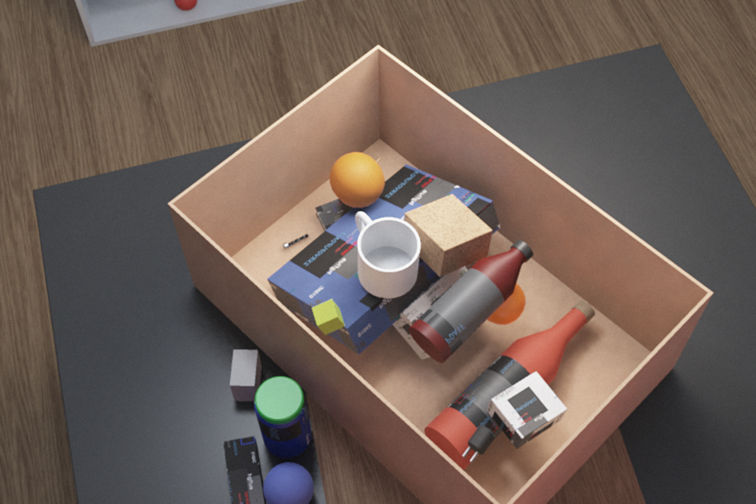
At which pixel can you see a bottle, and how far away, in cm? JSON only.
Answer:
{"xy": [469, 302], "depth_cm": 136.1}

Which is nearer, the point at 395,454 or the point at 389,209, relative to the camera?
the point at 395,454

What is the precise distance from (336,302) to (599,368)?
15.50 inches

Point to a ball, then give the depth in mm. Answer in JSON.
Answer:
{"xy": [288, 484], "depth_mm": 1359}

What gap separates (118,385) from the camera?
150.7 cm

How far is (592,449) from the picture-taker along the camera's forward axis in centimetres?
141.0

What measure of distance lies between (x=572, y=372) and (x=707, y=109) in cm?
133.9

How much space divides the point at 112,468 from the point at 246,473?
19.5 centimetres

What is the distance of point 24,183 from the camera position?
8.248 ft

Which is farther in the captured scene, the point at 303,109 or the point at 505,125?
the point at 505,125

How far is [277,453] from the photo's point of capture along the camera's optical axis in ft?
4.691

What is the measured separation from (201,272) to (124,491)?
1.055 feet

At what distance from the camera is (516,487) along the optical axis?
141.7 cm

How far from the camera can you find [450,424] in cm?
138.6

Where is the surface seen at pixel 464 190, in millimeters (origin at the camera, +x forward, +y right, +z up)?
(1551, 128, 91)

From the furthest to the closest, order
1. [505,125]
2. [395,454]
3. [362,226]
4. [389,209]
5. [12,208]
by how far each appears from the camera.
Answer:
[12,208] > [505,125] > [389,209] > [362,226] > [395,454]

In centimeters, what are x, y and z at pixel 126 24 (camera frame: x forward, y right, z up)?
(276.6, -66.5, 60.1)

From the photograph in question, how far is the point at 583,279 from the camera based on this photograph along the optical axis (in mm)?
1531

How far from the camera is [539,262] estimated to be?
5.240 feet
